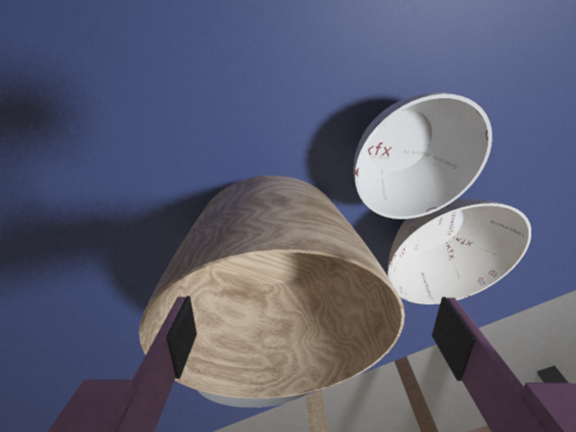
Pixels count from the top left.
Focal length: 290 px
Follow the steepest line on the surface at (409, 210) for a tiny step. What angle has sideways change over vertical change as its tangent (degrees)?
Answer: approx. 10 degrees
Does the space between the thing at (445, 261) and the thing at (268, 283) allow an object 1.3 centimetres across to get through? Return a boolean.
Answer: true
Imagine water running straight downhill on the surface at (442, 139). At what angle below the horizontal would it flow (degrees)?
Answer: approx. 53 degrees
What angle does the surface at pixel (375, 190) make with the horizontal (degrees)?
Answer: approx. 62 degrees
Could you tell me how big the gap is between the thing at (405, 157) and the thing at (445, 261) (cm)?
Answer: approx. 0.5 centimetres
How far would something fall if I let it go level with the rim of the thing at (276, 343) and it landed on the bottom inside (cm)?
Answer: approx. 12.0 centimetres
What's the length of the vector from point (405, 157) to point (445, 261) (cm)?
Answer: approx. 15.3 centimetres
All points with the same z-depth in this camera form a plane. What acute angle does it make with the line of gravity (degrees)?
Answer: approx. 53 degrees
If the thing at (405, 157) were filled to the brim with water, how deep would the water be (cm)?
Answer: approx. 4.3 centimetres
